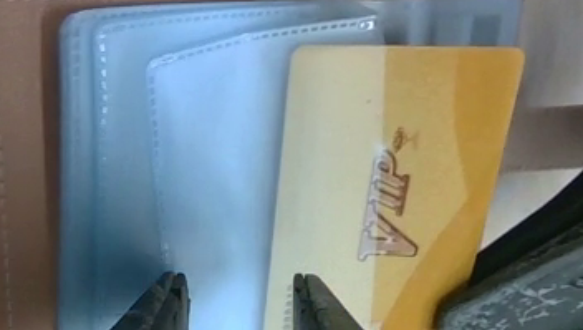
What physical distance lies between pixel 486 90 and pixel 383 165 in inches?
1.08

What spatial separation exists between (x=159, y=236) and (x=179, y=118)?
2.5 centimetres

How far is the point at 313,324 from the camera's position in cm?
11.9

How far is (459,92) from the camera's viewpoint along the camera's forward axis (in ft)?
0.526

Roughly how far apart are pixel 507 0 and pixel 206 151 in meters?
0.109

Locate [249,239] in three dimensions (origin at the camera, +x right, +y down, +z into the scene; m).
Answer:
(-0.010, 0.017, 0.160)

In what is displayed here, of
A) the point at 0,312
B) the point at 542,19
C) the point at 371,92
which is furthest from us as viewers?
the point at 542,19

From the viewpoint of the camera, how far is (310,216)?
0.163 m

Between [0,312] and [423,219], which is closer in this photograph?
[0,312]

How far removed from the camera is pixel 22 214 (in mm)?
128

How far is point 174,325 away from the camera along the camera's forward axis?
126 millimetres

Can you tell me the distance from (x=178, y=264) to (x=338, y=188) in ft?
0.131

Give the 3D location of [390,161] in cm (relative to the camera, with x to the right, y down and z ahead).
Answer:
(2.2, -0.1, 16.3)

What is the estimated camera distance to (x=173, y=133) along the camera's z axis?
14.2 centimetres

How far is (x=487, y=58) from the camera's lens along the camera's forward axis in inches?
6.27

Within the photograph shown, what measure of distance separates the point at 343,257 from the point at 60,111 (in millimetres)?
75

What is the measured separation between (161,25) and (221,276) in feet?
0.185

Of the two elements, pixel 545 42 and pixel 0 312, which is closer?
pixel 0 312

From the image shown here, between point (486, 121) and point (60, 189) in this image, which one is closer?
point (60, 189)

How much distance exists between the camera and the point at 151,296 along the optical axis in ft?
0.427

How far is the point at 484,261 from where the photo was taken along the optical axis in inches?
7.28

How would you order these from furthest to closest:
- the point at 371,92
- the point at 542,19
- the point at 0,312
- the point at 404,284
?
1. the point at 542,19
2. the point at 404,284
3. the point at 371,92
4. the point at 0,312

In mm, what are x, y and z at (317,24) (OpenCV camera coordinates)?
(5, -30, 155)
